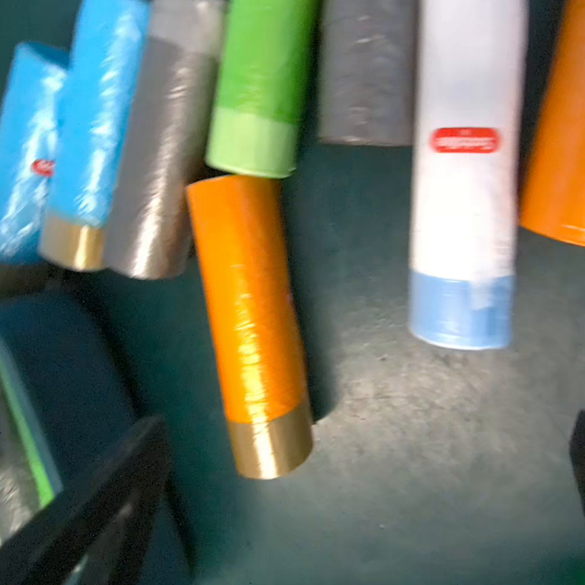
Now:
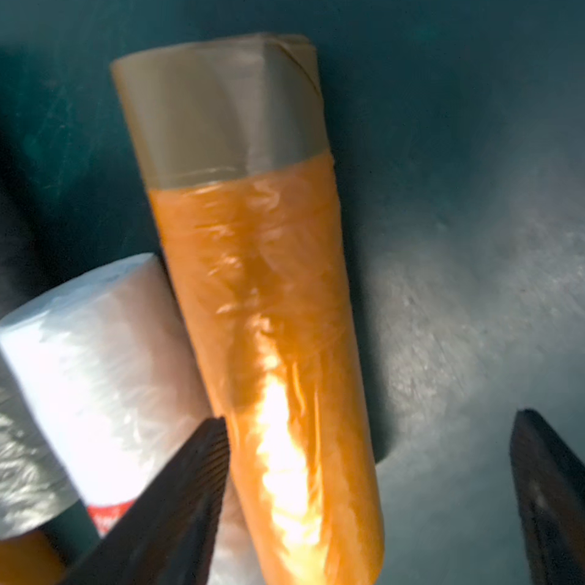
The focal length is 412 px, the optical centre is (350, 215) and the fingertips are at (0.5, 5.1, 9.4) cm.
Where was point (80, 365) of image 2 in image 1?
[494, 14]
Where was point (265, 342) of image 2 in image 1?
out of view
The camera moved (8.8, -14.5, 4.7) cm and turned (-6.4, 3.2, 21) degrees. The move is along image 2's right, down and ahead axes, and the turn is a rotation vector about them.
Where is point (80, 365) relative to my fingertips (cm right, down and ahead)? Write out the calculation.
Same point in image 1: (494, 14)
Lens distortion: small
Corrected for the turn = (494, 14) rotated by (6.4, -3.2, -21) degrees = (384, -80)
Disparity in y = -80 - 365 = -445 px
Pixels from centre = -80 - 215 = -295 px
Depth = (focal length × move down - pixels from centre × move ahead) / disparity = (412 × (-14.5) - (-295) × 4.7) / (-445) = (-5974 - (-1386.5)) / (-445) = -4587.5 / (-445) = 10.3 cm
Right of the camera ≈ -6.8 cm
Down from the camera ≈ 3.5 cm
Offset = (right, down, depth) - fingertips = (-6.8, 3.5, 10.3) - (0.5, 5.1, 9.4) = (-7.3, -1.6, 0.9) cm
Between the fingers? no
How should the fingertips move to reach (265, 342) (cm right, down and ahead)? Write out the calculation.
Same point in image 1: out of view, so can't triangulate
Depth by eye ≈ 9.7 cm
Right of the camera ≈ -2.0 cm
Down from the camera ≈ 2.8 cm
Offset = (right, down, depth) - fingertips = (-2.0, 2.8, 9.7) - (0.5, 5.1, 9.4) = (-2.5, -2.3, 0.3) cm
Between the fingers? no
